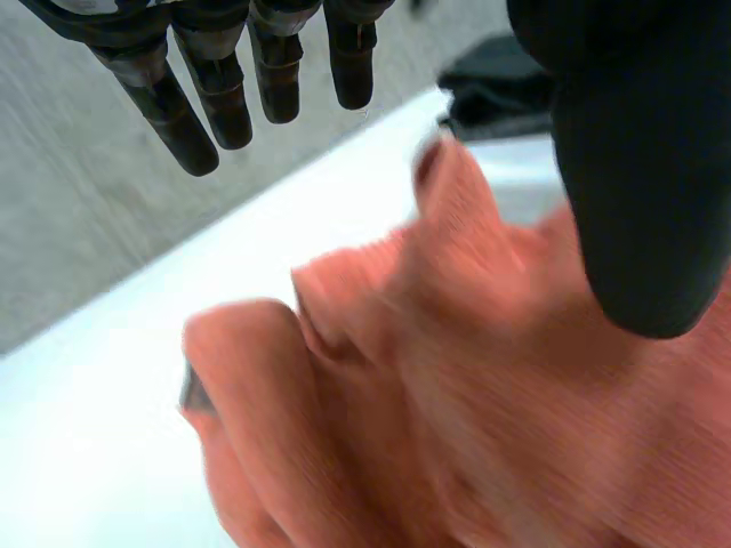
1. Give me the range from the camera to the surface at (523, 103).
a: 49.6 cm b: 25.3 cm
a
2. Give me the range from the camera to the surface at (106, 435).
a: 34.9 cm b: 17.5 cm c: 8.8 cm
a
3. Give me the range from the camera to the surface at (539, 87).
a: 47.7 cm b: 88.4 cm
a
4. Give me the range from the camera to the surface at (53, 140).
a: 32.7 cm b: 55.5 cm
b
